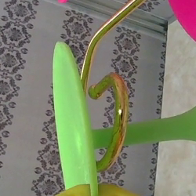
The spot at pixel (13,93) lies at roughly 24.9 inches from the camera.
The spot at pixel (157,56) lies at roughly 31.2 inches from the camera.
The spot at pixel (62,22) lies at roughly 27.7 inches from the camera.
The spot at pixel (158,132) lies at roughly 4.7 inches from the camera.
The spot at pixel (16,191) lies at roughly 23.8 inches from the camera.
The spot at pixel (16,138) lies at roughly 24.5 inches from the camera.
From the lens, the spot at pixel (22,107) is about 25.1 inches away.
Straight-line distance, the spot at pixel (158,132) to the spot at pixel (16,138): 21.3 inches.
